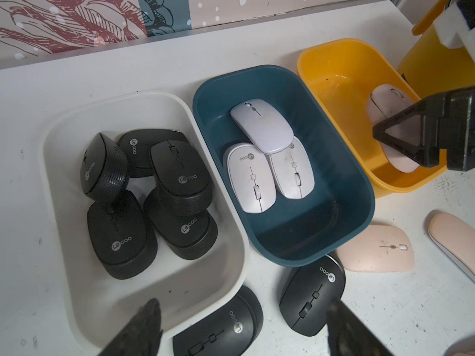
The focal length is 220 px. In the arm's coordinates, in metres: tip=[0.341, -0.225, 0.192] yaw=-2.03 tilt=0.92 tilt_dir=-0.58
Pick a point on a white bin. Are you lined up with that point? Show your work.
White bin: at (48, 169)
Spot straight below the gripper: (223, 299)
Error right in the picture ~ -0.182 m
Error up in the picture ~ 0.112 m
Picture right, in the arm's axes = (cos(yaw), sin(yaw)) = (cos(-2.03), sin(-2.03)) = (-0.443, -0.896)
Picture up, in the arm's axes = (-sin(yaw), cos(yaw)) = (0.896, -0.443)
Move = error right * picture right + error up * picture up = -0.182 * (-0.443, -0.896) + 0.112 * (0.896, -0.443) = (0.181, 0.113) m
Goal = tip + move = (0.341, -0.225) + (0.181, 0.113) = (0.522, -0.112) m
Distance to move = sqrt(0.181**2 + 0.113**2) = 0.213 m
Lined up (within 0.02 m)? 0.213 >= 0.02, so no
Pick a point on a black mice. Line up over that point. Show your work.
Black mice: at (122, 236)
Spot straight below the gripper: (223, 299)
Error right in the picture ~ -0.109 m
Error up in the picture ~ 0.058 m
Picture right, in the arm's axes = (cos(yaw), sin(yaw)) = (cos(-2.03), sin(-2.03)) = (-0.443, -0.896)
Picture up, in the arm's axes = (-sin(yaw), cos(yaw)) = (0.896, -0.443)
Move = error right * picture right + error up * picture up = -0.109 * (-0.443, -0.896) + 0.058 * (0.896, -0.443) = (0.100, 0.072) m
Goal = tip + move = (0.341, -0.225) + (0.100, 0.072) = (0.441, -0.153) m
Distance to move = sqrt(0.100**2 + 0.072**2) = 0.123 m
Lined up before the move (within 0.02 m)? 0.123 >= 0.02, so no
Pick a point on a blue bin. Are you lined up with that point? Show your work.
Blue bin: at (367, 195)
Spot straight below the gripper: (223, 299)
Error right in the picture ~ 0.171 m
Error up in the picture ~ 0.105 m
Picture right, in the arm's axes = (cos(yaw), sin(yaw)) = (cos(-2.03), sin(-2.03)) = (-0.443, -0.896)
Picture up, in the arm's axes = (-sin(yaw), cos(yaw)) = (0.896, -0.443)
Move = error right * picture right + error up * picture up = 0.171 * (-0.443, -0.896) + 0.105 * (0.896, -0.443) = (0.018, -0.200) m
Goal = tip + move = (0.341, -0.225) + (0.018, -0.200) = (0.359, -0.425) m
Distance to move = sqrt(0.018**2 + (-0.200)**2) = 0.201 m
Lined up (within 0.02 m)? 0.201 >= 0.02, so no
